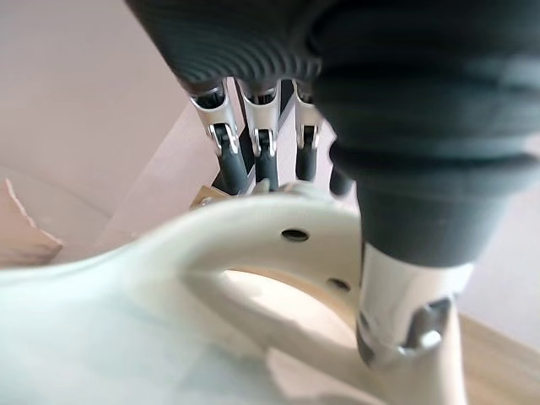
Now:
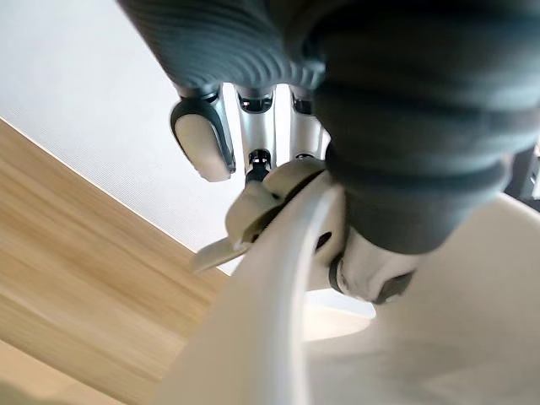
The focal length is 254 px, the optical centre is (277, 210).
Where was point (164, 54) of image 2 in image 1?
on the gripper
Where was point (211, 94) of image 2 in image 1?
on the gripper
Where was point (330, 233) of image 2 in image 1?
on the gripper
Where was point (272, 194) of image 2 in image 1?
moved
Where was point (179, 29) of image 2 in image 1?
on the gripper
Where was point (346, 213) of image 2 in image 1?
on the gripper
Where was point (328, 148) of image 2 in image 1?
on the gripper
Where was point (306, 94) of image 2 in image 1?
on the gripper
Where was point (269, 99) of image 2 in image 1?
on the gripper
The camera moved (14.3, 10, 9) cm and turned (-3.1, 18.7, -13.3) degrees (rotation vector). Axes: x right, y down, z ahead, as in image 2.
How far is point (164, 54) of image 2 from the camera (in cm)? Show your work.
Same point in image 1: it moves with the camera, so can't triangulate
Estimated depth ~ 6.7 cm
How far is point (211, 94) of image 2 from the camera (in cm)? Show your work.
Same point in image 1: it moves with the camera, so can't triangulate
Estimated depth ~ 8.4 cm
